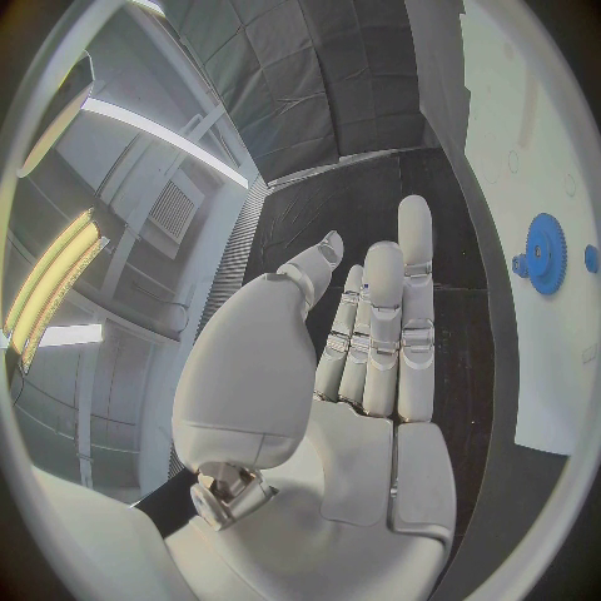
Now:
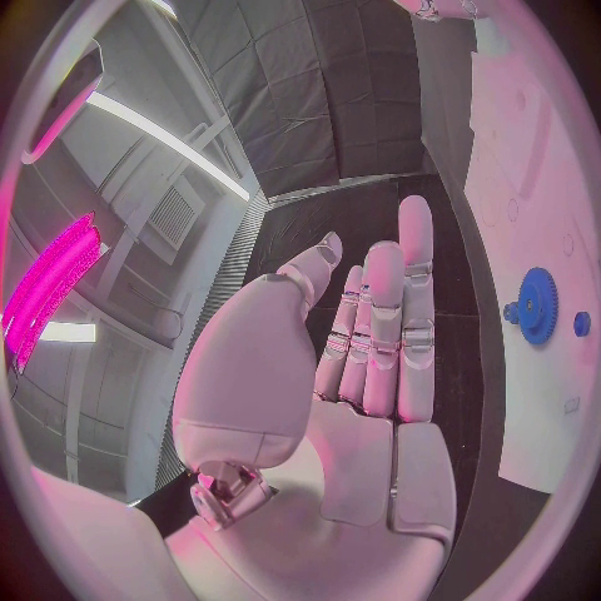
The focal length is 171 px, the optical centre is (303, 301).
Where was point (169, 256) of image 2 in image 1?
[171, 250]
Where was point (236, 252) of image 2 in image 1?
[237, 240]
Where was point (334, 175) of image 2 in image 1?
[334, 154]
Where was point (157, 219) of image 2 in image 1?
[157, 215]
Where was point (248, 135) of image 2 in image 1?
[244, 121]
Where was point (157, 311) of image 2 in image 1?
[162, 305]
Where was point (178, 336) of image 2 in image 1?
[184, 328]
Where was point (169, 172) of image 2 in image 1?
[166, 166]
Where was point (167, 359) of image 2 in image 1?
[174, 352]
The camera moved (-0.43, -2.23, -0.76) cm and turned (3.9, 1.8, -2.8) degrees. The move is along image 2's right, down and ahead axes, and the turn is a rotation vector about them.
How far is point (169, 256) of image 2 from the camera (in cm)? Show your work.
In image 1: (171, 250)
Lens distortion: too large to triangulate
Depth ~ 164.6 cm
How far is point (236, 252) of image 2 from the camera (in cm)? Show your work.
In image 1: (237, 240)
Lens distortion: too large to triangulate
Depth ~ 149.9 cm
